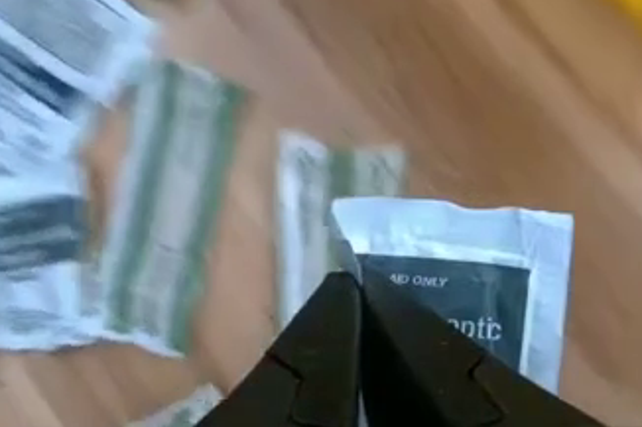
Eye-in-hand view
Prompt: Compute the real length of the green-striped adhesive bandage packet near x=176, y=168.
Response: 8 centimeters

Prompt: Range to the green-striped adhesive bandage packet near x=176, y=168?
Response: 18 centimeters

